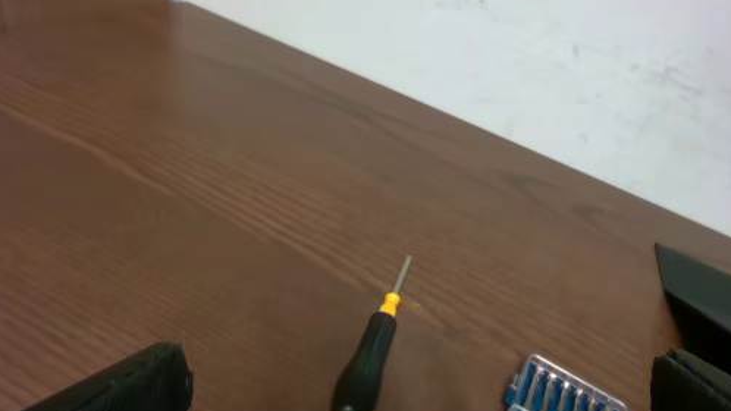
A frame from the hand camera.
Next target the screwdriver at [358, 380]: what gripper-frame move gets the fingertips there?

3.4 centimeters left, 12.6 centimeters down and 11.8 centimeters forward

